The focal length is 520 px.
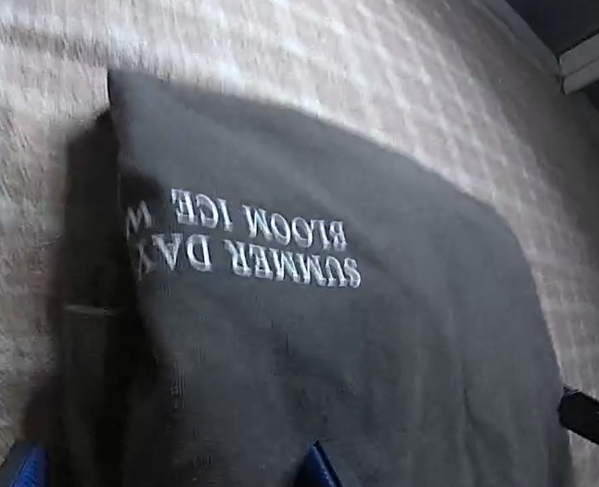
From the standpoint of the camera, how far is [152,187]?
0.374 feet

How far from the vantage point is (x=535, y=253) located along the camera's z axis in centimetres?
32.0

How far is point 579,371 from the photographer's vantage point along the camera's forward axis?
327mm

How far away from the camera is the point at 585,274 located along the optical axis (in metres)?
0.409

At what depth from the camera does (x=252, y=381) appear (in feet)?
0.353

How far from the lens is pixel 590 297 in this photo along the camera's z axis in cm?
40.1

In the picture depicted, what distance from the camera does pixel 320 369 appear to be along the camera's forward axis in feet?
0.396

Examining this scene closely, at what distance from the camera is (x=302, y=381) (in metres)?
0.116
